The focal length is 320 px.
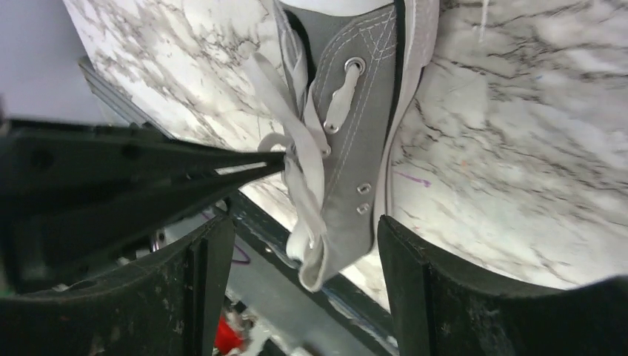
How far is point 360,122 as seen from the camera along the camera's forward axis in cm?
16.2

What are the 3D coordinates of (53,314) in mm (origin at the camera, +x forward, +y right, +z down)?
(49, -41, 21)

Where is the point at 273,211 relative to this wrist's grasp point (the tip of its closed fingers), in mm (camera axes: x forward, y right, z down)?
(246, -47, 19)

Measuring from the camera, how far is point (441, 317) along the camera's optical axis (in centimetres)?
7.5

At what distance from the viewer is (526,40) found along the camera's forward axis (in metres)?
0.135

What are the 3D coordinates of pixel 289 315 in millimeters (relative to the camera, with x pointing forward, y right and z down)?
(618, -51, 261)

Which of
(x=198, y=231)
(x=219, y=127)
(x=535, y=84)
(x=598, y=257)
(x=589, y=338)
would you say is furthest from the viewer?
(x=219, y=127)

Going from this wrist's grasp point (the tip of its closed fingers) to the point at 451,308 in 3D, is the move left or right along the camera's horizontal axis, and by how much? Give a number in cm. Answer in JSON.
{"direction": "right", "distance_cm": 3.5}

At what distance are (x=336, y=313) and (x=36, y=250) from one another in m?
0.392

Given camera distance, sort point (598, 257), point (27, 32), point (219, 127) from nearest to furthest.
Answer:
point (598, 257) → point (219, 127) → point (27, 32)

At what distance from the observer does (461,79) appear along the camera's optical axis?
0.162 meters

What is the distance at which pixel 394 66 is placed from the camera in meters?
0.146

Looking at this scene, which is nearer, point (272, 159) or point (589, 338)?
point (589, 338)

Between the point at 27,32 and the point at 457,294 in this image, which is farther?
the point at 27,32

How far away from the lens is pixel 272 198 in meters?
0.380

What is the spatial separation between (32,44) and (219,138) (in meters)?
0.391

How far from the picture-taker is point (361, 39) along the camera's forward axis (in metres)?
0.138

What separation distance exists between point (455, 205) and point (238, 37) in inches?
8.07

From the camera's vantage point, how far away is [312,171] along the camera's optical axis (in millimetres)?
172

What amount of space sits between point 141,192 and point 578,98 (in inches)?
7.67

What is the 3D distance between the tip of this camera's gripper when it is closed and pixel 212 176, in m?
0.054

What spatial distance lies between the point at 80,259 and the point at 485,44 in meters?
0.195

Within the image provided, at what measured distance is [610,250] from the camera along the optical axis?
16.2 cm

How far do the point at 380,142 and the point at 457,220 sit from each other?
3.42 inches

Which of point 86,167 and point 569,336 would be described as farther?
point 86,167

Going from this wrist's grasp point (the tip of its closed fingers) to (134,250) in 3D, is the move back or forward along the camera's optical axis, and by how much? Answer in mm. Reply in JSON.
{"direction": "forward", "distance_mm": 30}

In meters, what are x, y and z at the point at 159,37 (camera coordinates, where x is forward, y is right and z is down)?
(0.336, -0.165, -0.150)
